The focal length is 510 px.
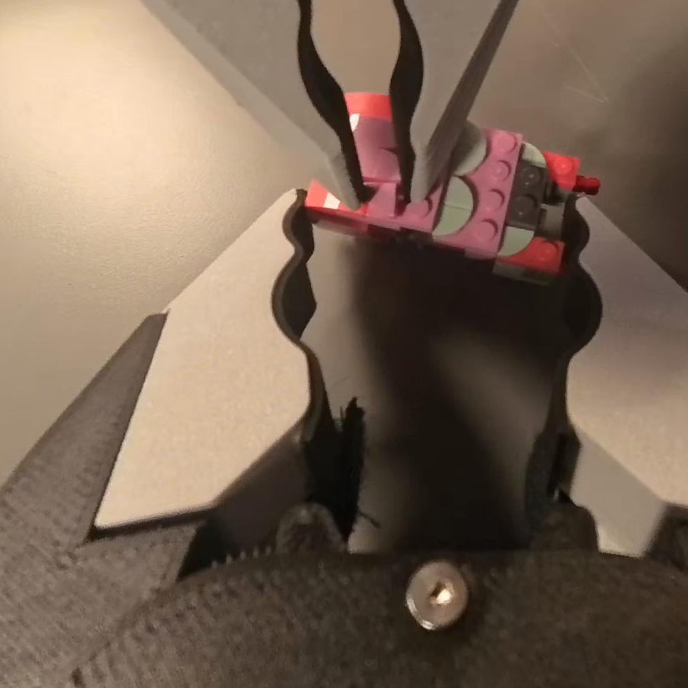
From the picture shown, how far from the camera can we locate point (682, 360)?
0.243 feet

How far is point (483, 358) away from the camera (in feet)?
0.479

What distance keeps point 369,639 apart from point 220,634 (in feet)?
0.046

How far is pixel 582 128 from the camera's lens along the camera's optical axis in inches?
5.87

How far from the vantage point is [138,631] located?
0.058 metres

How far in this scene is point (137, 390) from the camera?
0.086 metres

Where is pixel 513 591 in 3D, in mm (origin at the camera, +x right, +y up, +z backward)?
(18, -24, -53)

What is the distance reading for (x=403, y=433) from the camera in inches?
5.82

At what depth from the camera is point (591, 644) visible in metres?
0.049

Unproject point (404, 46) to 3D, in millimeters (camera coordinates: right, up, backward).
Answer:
(11, 53, -82)

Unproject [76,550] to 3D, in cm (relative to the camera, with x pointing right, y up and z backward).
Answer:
(-2.8, -2.1, -6.9)

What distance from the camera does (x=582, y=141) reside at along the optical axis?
149mm

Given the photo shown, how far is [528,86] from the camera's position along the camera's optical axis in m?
0.155
